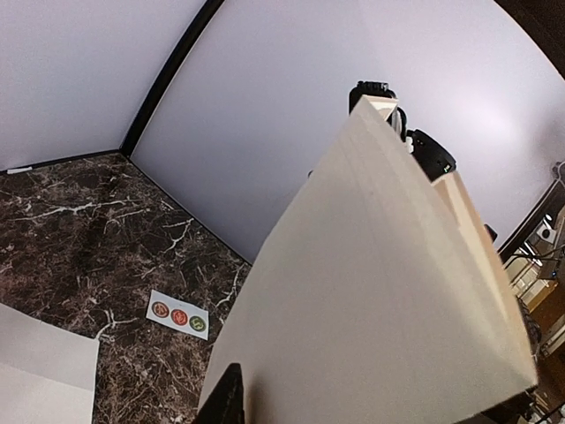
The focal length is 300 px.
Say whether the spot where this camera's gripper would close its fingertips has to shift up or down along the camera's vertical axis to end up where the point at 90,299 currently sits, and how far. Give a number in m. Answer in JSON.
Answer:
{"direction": "down", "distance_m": 0.078}

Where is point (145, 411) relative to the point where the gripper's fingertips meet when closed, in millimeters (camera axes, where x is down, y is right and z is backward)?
(207, -174, -223)

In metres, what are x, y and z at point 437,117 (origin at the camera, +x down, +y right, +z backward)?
(-0.223, 0.381, -0.620)

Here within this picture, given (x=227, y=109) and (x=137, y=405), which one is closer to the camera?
(x=137, y=405)

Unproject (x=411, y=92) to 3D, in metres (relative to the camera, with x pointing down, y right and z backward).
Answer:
(-0.281, 0.319, -0.621)

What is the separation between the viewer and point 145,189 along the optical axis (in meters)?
0.718

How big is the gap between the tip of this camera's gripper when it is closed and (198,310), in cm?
47.5

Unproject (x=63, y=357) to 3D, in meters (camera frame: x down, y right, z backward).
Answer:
(0.187, -0.275, -0.295)

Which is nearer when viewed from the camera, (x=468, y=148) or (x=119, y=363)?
(x=119, y=363)

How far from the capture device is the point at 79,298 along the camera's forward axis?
38.2 centimetres

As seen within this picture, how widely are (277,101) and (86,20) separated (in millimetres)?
475

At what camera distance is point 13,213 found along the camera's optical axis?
389mm

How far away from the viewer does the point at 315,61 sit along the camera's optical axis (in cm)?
66.0

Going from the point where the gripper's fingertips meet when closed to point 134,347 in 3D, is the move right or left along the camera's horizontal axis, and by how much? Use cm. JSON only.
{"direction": "left", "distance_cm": 21.0}

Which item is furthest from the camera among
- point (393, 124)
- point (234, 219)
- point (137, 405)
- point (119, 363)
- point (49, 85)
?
point (234, 219)

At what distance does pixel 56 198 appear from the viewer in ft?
1.602

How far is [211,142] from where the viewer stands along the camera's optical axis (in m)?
0.778

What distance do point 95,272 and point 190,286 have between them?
190 mm

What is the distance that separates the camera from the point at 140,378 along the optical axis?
0.351 m

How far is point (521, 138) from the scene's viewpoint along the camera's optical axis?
566mm

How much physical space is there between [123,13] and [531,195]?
3.438 feet

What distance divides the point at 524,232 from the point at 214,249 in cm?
80.9

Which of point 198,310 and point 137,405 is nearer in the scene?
point 137,405

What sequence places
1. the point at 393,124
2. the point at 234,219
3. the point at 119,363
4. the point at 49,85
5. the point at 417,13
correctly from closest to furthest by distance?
the point at 393,124, the point at 119,363, the point at 49,85, the point at 417,13, the point at 234,219

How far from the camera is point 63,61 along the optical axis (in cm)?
42.9

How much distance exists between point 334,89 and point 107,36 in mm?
524

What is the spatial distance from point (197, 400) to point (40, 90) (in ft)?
2.000
